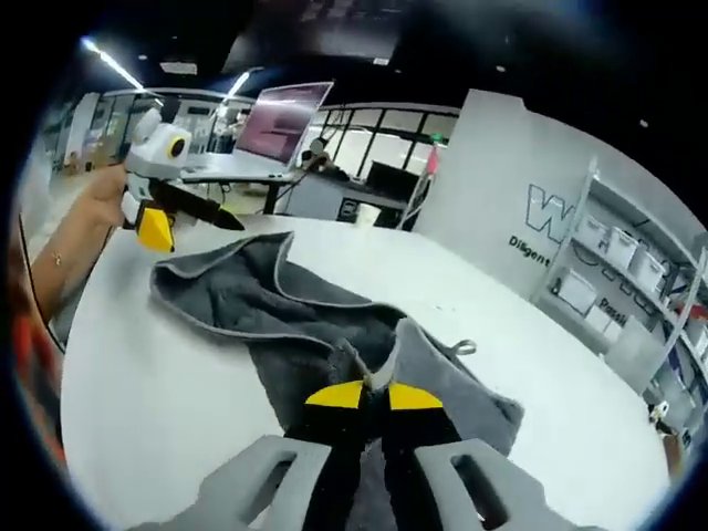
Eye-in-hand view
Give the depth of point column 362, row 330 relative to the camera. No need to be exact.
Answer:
29 centimeters
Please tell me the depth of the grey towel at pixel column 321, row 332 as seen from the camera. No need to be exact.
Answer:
26 centimeters
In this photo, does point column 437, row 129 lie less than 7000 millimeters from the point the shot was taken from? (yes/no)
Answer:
Yes
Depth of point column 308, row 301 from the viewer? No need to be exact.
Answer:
28 centimeters
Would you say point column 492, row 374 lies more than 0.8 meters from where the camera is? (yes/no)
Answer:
No
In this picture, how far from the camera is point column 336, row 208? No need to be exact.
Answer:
219 centimeters
